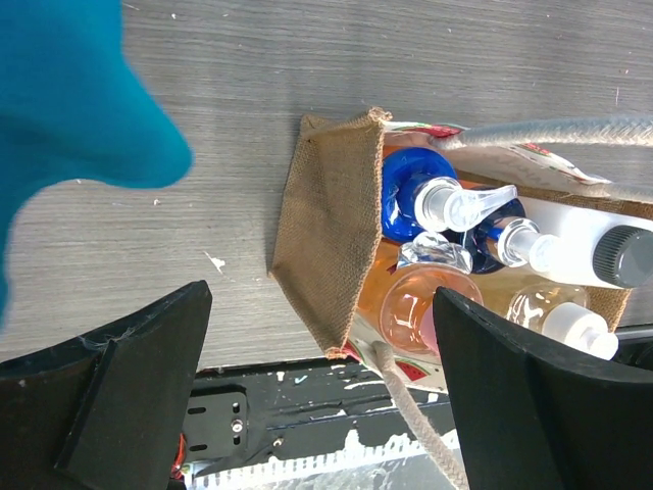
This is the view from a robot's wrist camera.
Question: What's nearer the camera in this picture, the personal care products at pixel (419, 305) or pixel (561, 194)?
Answer: The personal care products at pixel (419, 305) sits closer.

Question: From the camera's point of view, is the canvas bag at pixel (327, 245) or pixel (91, 279) farther away?
Answer: Pixel (91, 279).

Question: Looking at this photo, what's the depth of pixel (16, 293)? Report lengths in centimeters.
Answer: I'd say 30.3 cm.

Question: Is pixel (104, 398) farther from the camera than pixel (556, 125), or is it the other way around?
Answer: The farther one is pixel (556, 125).

Question: What's the z-distance of pixel (425, 393) from the camera? Report lengths in centimeters.
Answer: About 43.6 cm.

